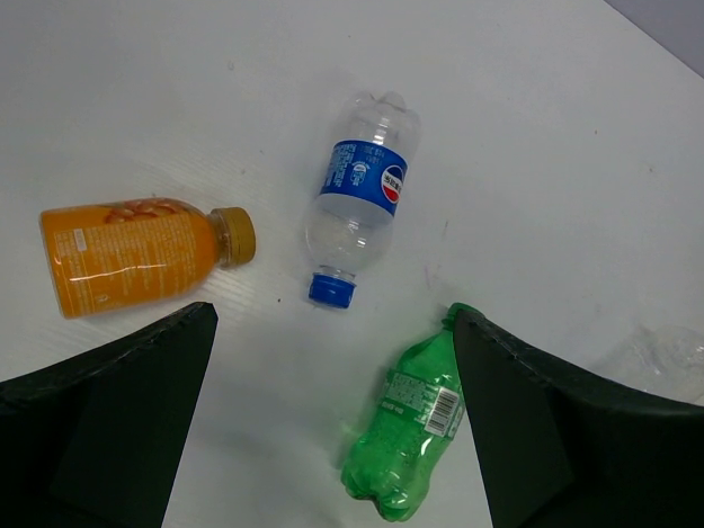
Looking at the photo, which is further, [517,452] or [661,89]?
[661,89]

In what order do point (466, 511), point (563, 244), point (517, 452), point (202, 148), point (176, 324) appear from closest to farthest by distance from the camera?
point (517, 452) < point (176, 324) < point (202, 148) < point (466, 511) < point (563, 244)

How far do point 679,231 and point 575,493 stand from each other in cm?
51.8

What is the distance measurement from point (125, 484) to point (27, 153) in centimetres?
27.7

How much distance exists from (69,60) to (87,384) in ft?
1.00

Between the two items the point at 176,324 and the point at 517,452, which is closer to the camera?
the point at 517,452

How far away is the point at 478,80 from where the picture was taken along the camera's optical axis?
403 mm

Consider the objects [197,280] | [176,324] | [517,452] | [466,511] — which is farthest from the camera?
[466,511]

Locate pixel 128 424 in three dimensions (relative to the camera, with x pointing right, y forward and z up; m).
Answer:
(-0.048, 0.094, -0.035)

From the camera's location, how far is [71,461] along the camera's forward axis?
75 millimetres

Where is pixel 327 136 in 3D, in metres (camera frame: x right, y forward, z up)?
(-0.020, 0.352, 0.101)

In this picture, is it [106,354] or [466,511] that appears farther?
[466,511]

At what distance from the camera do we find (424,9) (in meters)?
0.39

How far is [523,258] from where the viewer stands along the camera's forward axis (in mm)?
403

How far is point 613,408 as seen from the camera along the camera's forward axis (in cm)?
6.6

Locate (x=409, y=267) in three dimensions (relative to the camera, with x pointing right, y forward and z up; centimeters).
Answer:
(4.7, 36.5, -0.3)

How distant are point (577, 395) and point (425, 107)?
346mm

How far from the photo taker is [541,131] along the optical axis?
422 millimetres

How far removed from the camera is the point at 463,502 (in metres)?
0.36

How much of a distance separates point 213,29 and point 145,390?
0.31 meters

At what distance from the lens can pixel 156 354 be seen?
0.348ft

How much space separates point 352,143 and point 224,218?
0.10 metres

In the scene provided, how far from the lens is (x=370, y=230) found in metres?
0.31
